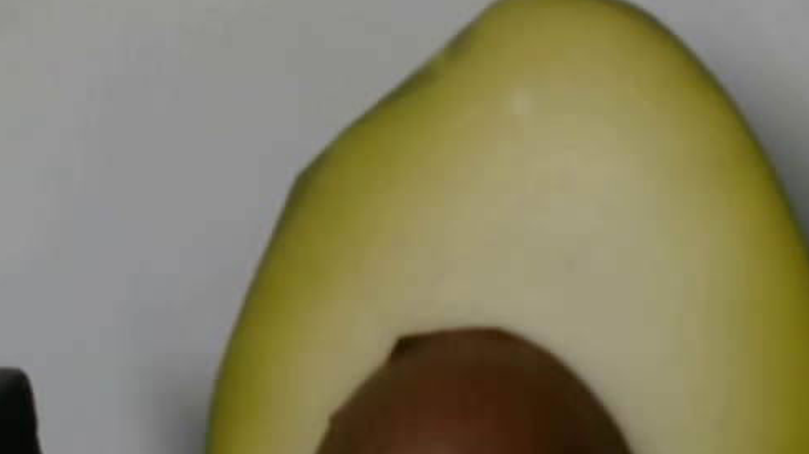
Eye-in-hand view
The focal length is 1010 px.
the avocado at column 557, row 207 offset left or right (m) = 0.014 to the right
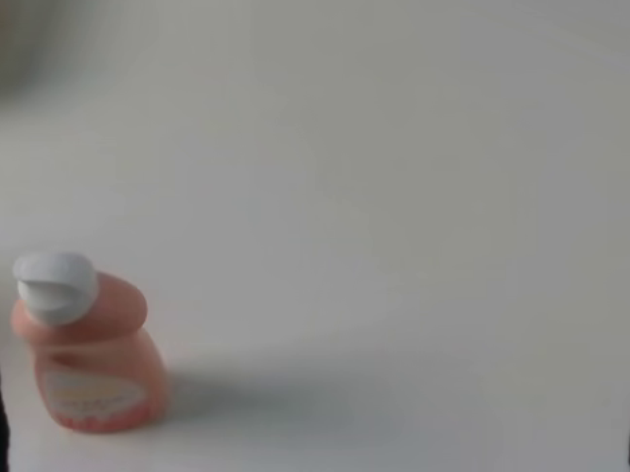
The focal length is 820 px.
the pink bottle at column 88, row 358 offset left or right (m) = 0.078 to the left
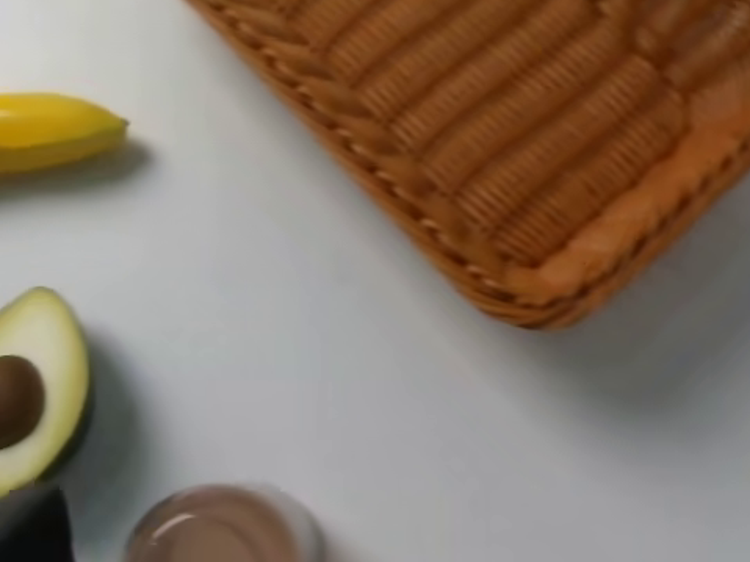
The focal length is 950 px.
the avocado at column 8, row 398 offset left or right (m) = 0.160 to the left
